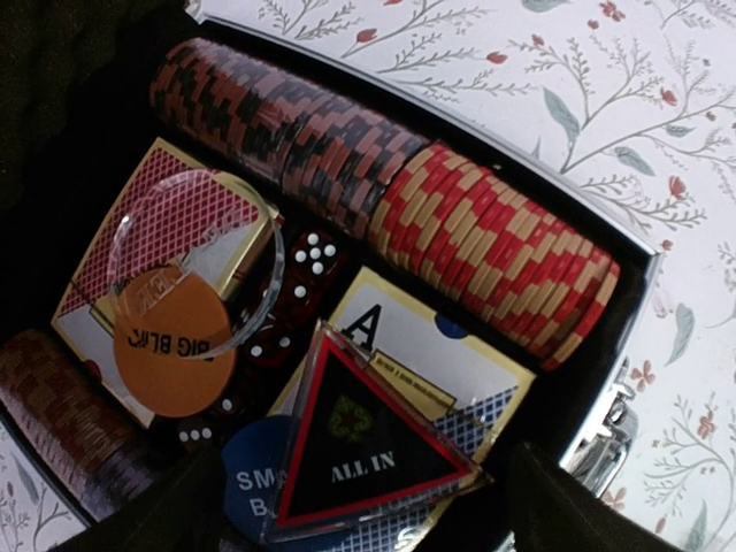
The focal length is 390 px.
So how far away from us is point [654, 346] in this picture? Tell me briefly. The distance from the camera to point [654, 346] is 0.131 m.
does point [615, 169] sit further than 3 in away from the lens yes
